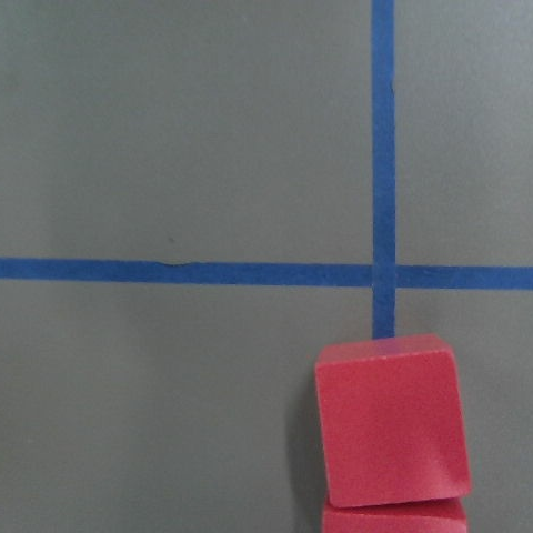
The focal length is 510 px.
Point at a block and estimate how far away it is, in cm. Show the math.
Location: (386, 393)
Opposite edges: (322, 429), (461, 413)
Span in pixels = sqrt((461 - 322)^2 + (429 - 413)^2) = 140 px
Physical span ≈ 4.8 cm
Depth = focal length * physical span / span in pixels = 510 * 4.8 / 140 = 17.5 cm
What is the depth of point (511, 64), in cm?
22.1
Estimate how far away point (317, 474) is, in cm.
22.7
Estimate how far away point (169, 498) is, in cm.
23.4
